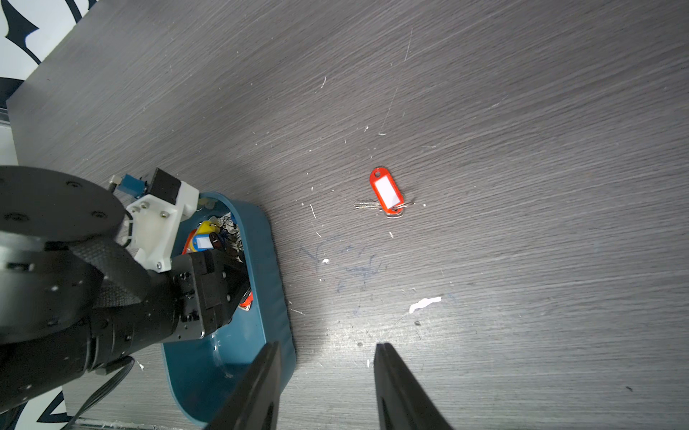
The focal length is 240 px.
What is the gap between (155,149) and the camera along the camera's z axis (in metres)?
0.41

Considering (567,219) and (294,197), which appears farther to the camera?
(294,197)

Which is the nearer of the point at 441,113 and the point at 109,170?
the point at 441,113

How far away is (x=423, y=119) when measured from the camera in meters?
0.24

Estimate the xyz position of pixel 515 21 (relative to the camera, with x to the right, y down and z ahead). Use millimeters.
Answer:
(155, -154, 204)

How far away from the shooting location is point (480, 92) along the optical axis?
21.7 centimetres

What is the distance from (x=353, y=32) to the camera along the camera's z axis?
0.26 metres

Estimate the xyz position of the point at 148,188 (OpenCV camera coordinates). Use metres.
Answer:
(-0.173, -0.024, 0.225)

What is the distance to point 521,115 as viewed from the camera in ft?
0.68

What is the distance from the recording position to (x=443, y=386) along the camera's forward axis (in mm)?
241

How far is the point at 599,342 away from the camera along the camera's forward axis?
19.3 cm

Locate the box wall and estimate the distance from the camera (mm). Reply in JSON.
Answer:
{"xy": [271, 267], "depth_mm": 286}

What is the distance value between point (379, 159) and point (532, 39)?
15.3 cm

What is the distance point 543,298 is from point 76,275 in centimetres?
32.5

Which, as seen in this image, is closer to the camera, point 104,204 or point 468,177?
point 104,204

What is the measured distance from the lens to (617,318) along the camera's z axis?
18.8cm

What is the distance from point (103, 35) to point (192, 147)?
32.1 cm

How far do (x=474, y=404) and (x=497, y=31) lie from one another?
31.9cm
